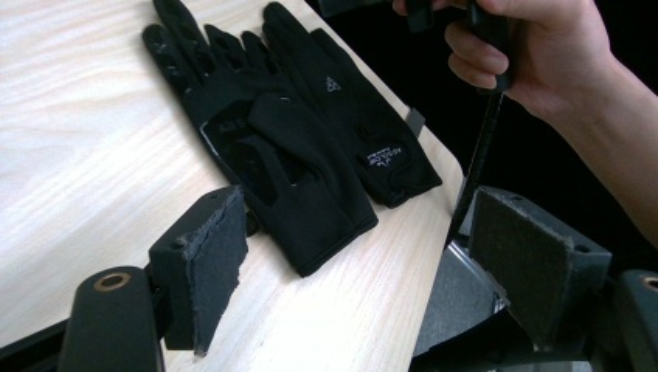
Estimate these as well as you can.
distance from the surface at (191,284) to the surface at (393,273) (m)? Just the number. 0.206
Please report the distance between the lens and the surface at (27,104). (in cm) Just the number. 16.6
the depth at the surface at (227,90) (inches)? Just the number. 8.8
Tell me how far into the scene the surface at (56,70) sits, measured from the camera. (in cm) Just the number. 18.2
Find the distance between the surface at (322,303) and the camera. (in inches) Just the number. 8.1
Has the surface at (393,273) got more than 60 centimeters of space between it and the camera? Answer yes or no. No.
